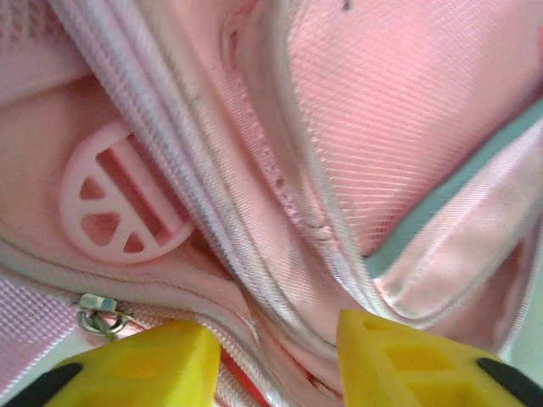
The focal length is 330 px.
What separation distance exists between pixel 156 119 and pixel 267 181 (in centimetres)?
3.4

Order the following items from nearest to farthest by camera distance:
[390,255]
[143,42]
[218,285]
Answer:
1. [143,42]
2. [218,285]
3. [390,255]

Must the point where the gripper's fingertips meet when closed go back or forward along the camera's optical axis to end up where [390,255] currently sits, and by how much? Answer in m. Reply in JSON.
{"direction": "forward", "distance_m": 0.025}

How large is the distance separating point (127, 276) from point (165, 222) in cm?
1.5

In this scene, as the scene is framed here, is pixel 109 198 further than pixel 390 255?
No

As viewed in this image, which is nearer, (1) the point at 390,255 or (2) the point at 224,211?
(2) the point at 224,211

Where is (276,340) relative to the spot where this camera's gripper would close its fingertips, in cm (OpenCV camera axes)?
(0.0, 0.6, 0.6)

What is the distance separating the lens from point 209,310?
79mm

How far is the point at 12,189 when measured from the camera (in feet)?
0.23

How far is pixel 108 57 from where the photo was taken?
0.06m

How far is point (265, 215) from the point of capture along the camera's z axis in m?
0.09

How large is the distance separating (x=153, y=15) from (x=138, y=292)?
0.06 m

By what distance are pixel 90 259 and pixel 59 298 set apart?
0.033ft

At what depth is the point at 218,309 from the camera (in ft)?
0.26

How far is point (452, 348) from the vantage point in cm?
6.8

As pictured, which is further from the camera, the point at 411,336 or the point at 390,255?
the point at 390,255

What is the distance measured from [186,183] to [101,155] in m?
0.02

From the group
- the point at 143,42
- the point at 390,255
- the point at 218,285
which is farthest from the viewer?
the point at 390,255

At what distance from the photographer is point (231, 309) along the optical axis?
3.21 inches

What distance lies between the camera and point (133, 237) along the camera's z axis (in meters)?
0.08

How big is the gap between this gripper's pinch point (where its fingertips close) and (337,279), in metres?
0.03

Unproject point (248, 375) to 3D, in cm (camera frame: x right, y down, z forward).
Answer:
(-0.6, 4.4, 8.5)

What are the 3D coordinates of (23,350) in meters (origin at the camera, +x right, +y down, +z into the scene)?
(-0.057, 0.034, 0.076)

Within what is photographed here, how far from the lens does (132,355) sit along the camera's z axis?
0.07 metres

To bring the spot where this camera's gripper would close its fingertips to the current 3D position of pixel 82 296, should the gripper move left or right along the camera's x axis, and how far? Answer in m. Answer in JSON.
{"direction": "left", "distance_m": 0.042}

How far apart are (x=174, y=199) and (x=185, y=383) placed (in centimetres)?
4.0

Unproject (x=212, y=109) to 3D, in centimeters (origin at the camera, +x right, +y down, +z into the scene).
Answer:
(-1.3, -2.0, 7.3)
